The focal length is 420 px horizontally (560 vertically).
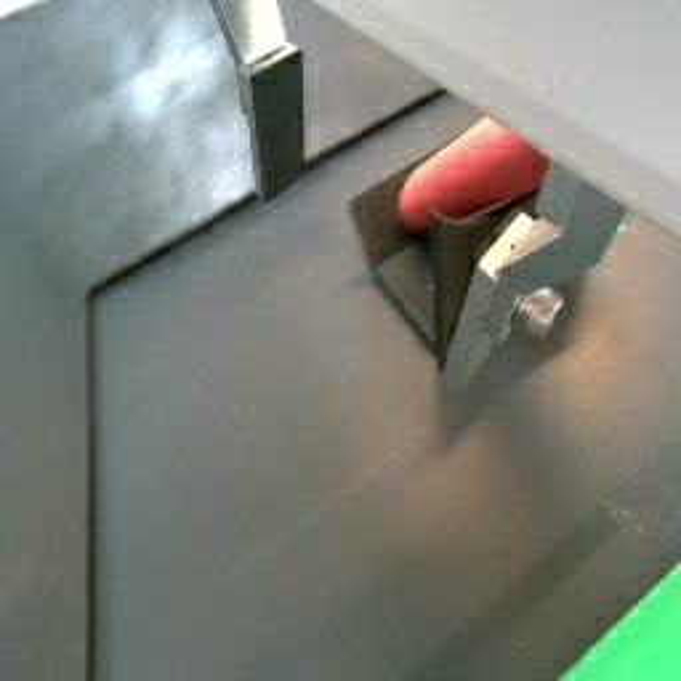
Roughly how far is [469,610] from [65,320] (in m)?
0.316

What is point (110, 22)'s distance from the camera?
1.242 feet

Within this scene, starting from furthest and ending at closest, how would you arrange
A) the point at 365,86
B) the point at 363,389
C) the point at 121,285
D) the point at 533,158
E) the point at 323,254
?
the point at 365,86 → the point at 121,285 → the point at 323,254 → the point at 363,389 → the point at 533,158

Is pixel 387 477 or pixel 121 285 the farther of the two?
pixel 121 285

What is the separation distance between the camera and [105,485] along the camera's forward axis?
248 mm

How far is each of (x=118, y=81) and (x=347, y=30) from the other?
221 millimetres

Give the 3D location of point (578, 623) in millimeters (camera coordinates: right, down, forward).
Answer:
(96, 82, 161)

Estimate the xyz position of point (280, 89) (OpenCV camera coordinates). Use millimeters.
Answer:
(-18, -65, 142)

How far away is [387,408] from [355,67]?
0.296m

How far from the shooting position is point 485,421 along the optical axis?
21.8 cm

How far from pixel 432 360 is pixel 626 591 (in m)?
0.122

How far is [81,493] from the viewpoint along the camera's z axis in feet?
0.770

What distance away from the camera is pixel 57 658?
0.179 meters

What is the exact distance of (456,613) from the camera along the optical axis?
0.172m

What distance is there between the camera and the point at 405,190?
289 millimetres

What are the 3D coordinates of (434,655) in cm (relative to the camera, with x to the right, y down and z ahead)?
(4.1, 9.4, 16.6)

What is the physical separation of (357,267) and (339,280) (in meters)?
0.017

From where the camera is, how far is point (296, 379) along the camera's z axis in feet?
0.862

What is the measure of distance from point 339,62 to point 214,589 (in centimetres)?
37.3

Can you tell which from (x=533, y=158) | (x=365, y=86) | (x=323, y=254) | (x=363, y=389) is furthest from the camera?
(x=365, y=86)

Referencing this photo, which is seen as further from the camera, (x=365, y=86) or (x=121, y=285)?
(x=365, y=86)

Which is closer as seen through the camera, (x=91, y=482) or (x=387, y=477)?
(x=387, y=477)

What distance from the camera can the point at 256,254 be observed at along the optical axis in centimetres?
34.9
